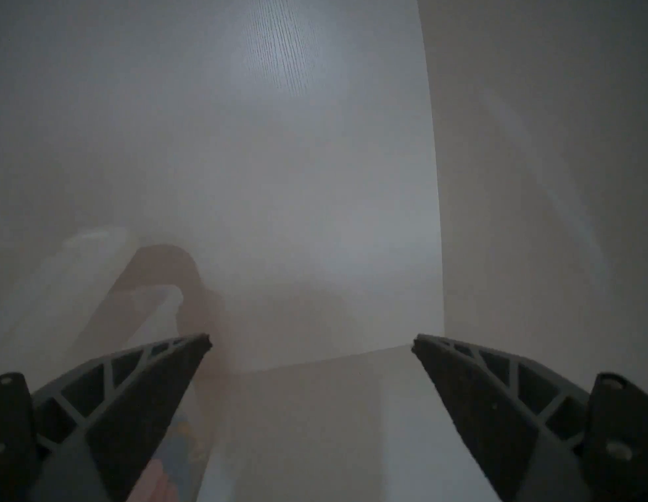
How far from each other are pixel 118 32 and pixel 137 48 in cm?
3.9

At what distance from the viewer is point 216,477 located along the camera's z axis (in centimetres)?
36.3

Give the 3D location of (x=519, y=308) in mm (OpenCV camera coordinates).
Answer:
(203, 60, 319)

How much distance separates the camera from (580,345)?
232 mm

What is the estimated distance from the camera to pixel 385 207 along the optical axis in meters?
0.482

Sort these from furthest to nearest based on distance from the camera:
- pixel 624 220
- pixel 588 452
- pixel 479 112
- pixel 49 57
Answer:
pixel 49 57, pixel 479 112, pixel 624 220, pixel 588 452

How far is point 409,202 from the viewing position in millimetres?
482

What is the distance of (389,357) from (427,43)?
1.577 ft

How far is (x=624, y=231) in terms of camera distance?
176mm

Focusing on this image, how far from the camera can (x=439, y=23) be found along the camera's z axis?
35.4cm

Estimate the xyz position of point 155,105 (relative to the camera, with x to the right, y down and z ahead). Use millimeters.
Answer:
(-234, -202, 414)

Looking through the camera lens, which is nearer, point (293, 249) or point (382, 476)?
point (382, 476)

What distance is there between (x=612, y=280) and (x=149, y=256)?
553 millimetres

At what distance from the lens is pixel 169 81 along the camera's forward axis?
406 mm

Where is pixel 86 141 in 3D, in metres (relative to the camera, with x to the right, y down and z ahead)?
(-0.348, -0.160, 0.421)

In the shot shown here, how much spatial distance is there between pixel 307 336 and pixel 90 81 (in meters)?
0.513

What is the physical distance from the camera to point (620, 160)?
0.169m

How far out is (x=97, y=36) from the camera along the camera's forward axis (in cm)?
37.4

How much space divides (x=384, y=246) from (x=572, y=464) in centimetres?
46.1

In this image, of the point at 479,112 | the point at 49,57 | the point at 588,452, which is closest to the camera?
the point at 588,452

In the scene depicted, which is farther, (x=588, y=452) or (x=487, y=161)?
(x=487, y=161)

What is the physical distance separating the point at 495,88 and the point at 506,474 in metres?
0.325

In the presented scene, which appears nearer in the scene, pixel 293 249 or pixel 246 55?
pixel 246 55
